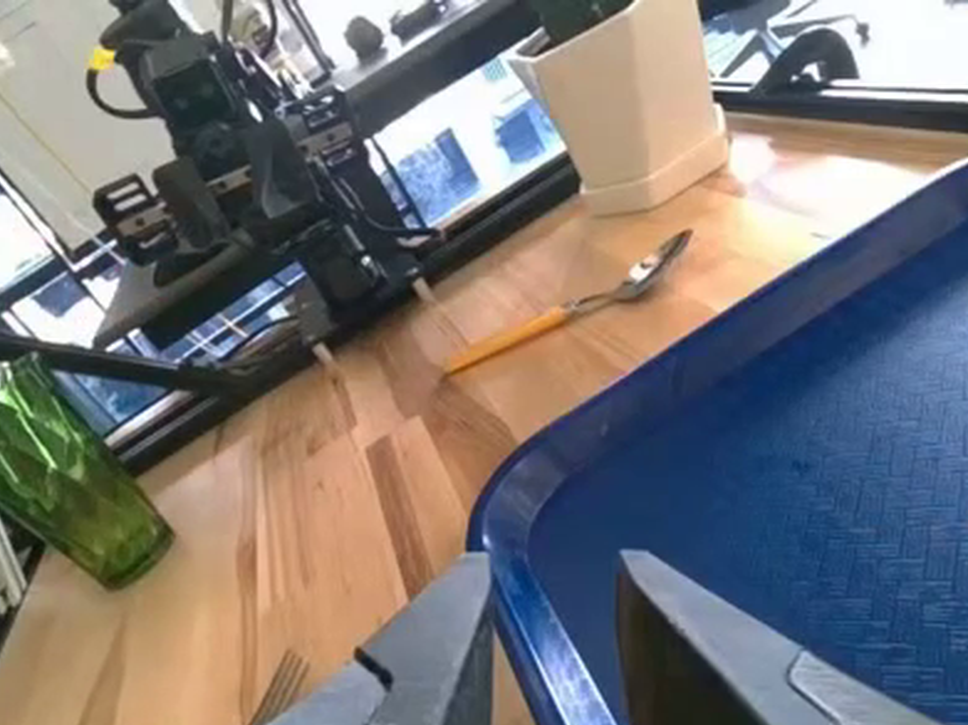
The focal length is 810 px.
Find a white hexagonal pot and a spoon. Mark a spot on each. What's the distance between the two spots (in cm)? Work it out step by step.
White hexagonal pot: pixel (622, 85), depth ≈ 56.5 cm
Spoon: pixel (644, 275), depth ≈ 51.5 cm
Gap in the image plane ≈ 14.6 cm
Depth gap = 56.5 - 51.5 = 5.0 cm
Total distance = √(gap in the image plane² + depth gap²) = √(14.6² + 5.0²) = 15.4 cm
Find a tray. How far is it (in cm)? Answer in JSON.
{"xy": [934, 454], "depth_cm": 30.0}
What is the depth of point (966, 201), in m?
0.399
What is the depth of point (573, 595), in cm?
33.8
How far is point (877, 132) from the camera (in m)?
0.532
